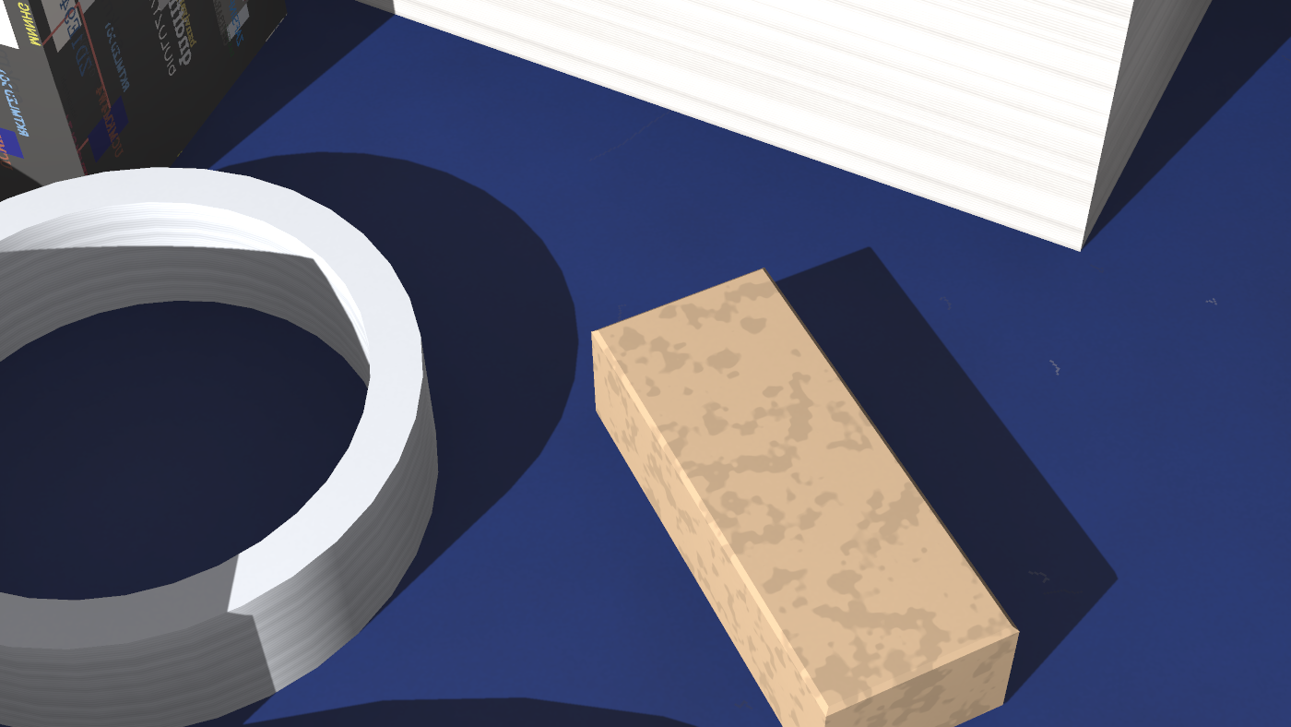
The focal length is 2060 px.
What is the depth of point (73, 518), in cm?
32.1
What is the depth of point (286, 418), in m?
0.333
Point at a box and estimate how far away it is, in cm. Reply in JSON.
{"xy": [799, 516], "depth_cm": 29.3}
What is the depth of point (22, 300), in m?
0.337
